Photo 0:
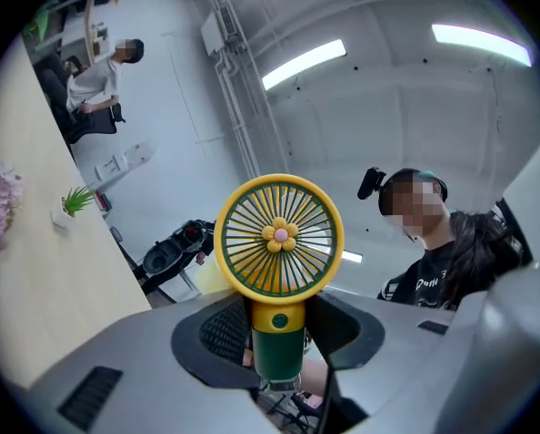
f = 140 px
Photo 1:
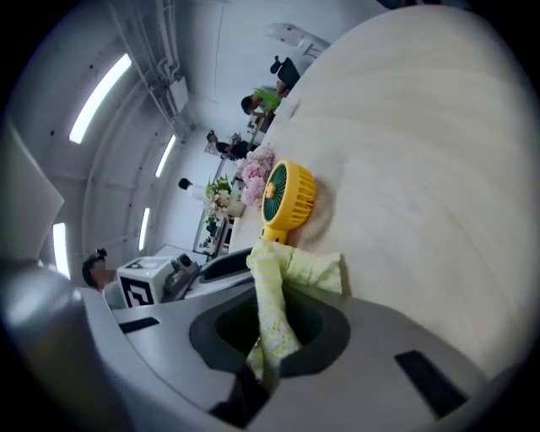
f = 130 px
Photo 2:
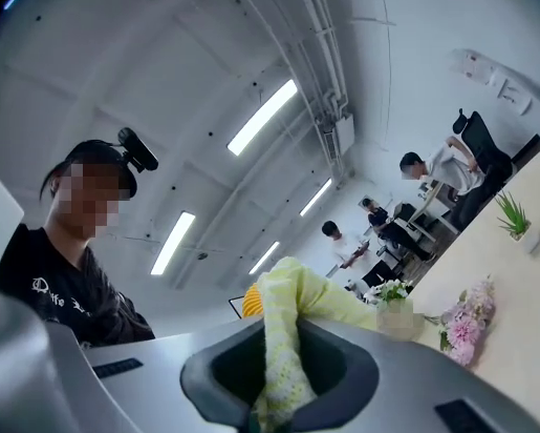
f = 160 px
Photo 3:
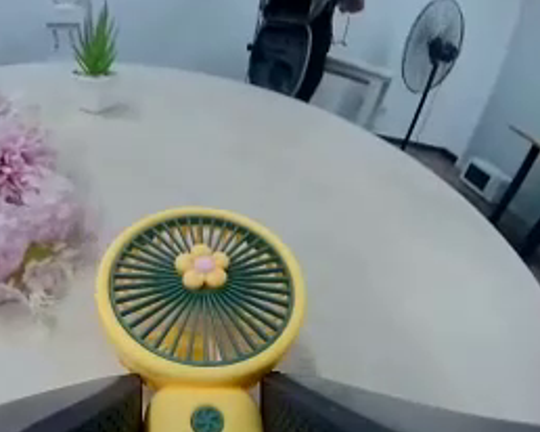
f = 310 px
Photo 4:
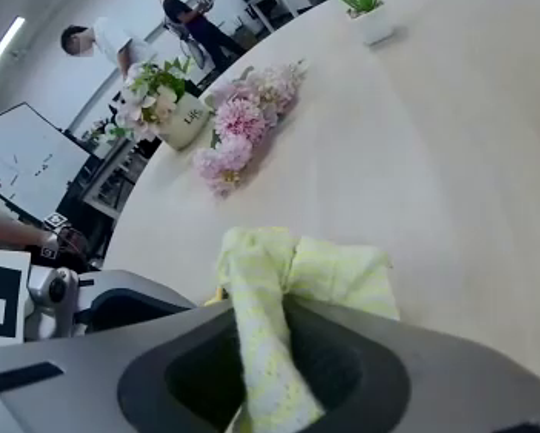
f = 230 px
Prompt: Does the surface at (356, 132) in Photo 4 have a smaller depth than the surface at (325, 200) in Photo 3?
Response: yep

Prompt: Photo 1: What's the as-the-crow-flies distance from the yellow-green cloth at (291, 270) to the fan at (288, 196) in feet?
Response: ~0.2 ft

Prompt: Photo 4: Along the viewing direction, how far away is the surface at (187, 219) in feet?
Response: ~1.1 ft

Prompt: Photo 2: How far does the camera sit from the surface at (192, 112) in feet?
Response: ~7.0 ft

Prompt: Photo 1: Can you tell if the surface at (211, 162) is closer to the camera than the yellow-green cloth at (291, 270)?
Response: nope

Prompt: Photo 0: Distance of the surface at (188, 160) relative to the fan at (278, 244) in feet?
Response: ~9.5 ft

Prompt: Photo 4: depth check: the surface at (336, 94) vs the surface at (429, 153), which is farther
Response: the surface at (336, 94)

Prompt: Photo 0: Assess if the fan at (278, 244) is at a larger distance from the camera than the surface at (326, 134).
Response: nope

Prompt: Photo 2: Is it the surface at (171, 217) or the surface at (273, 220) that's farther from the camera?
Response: the surface at (273, 220)

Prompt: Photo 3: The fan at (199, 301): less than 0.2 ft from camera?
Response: nope

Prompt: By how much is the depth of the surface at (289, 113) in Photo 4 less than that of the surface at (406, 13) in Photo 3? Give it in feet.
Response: 8.0 ft

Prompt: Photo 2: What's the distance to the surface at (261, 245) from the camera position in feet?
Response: ~16.4 ft

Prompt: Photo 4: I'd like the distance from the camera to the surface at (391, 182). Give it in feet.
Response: ~0.5 ft

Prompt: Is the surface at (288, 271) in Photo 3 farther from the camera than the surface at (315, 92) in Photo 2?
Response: nope

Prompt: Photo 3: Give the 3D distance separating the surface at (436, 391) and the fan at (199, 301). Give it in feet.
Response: ~0.5 ft

